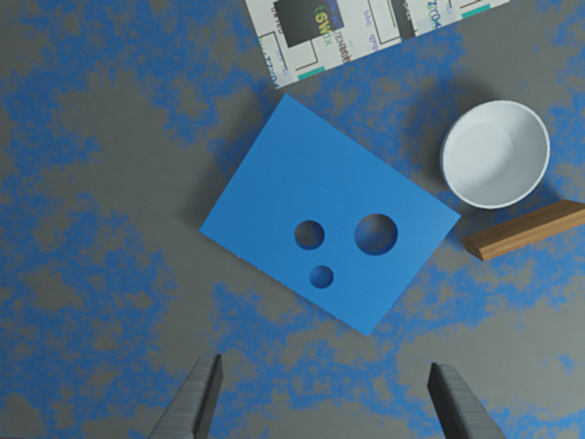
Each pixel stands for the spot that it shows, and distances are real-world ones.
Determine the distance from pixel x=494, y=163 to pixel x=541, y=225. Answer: 7.0 cm
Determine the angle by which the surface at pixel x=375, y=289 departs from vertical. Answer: 90 deg
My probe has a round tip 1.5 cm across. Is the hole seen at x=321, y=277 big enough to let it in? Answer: yes
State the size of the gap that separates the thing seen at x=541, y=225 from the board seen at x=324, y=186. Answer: 2.3 cm
